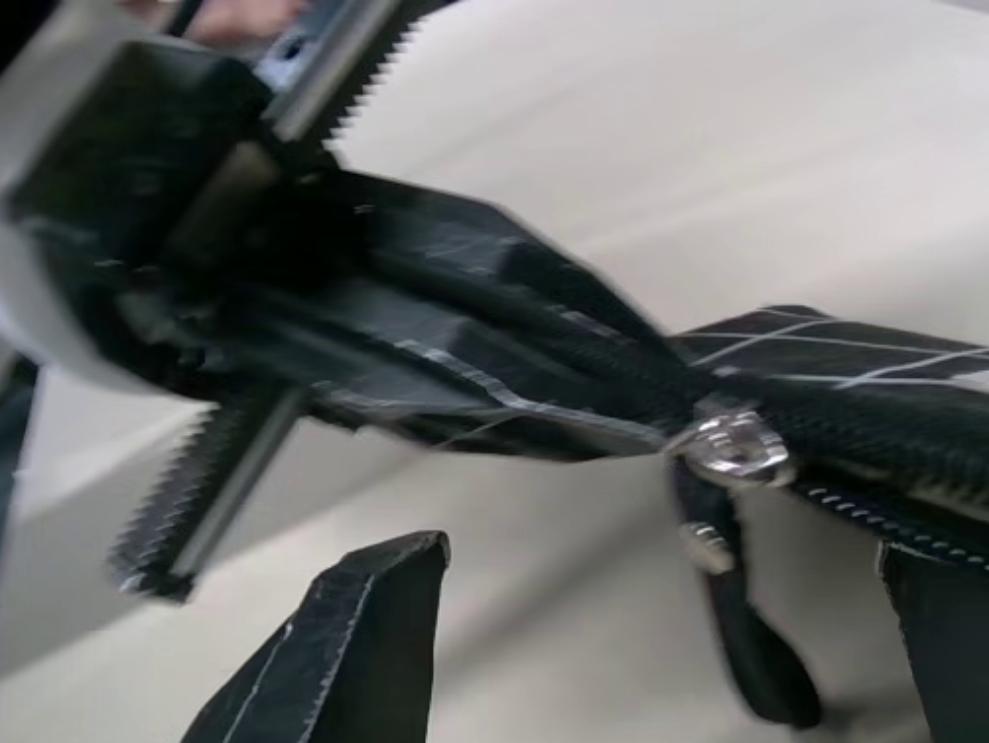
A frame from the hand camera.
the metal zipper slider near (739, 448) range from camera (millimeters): 89
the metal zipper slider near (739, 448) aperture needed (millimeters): 12
